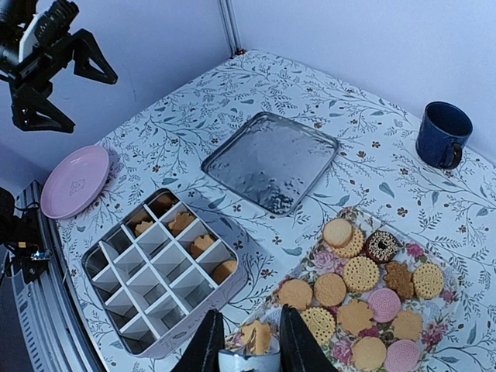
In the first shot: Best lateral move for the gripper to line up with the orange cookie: right.
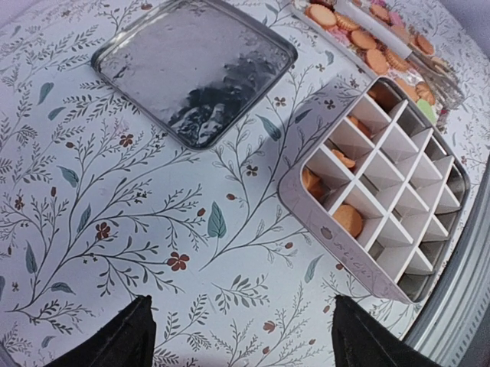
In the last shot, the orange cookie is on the right.
